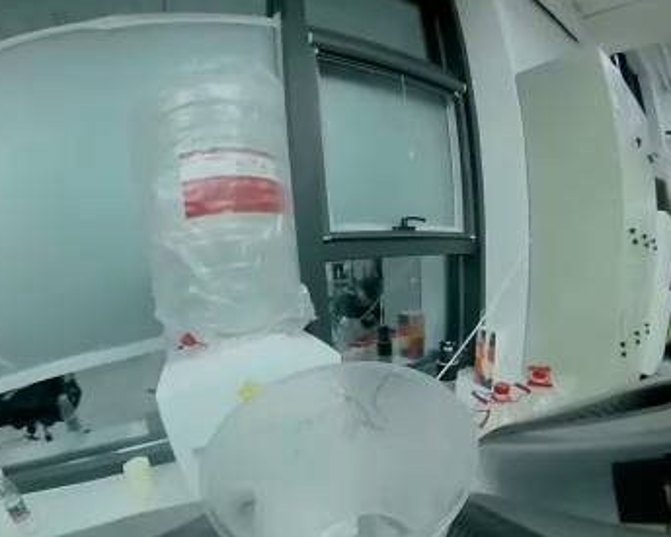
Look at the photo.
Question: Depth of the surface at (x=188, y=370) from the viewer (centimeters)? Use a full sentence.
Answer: The surface at (x=188, y=370) is at a depth of 41.5cm.

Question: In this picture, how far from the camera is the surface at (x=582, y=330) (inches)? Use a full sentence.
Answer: The surface at (x=582, y=330) lies at roughly 38.8in from the camera.

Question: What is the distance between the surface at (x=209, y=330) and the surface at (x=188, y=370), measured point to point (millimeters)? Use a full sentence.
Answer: The actual distance between the surface at (x=209, y=330) and the surface at (x=188, y=370) is close to 71mm.

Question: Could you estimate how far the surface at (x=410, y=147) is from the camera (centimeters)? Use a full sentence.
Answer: Looking through the camera, the surface at (x=410, y=147) is about 132.1cm away.

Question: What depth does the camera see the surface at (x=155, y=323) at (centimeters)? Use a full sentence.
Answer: Looking through the camera, the surface at (x=155, y=323) is about 87.4cm away.

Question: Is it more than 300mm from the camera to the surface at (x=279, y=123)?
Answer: yes

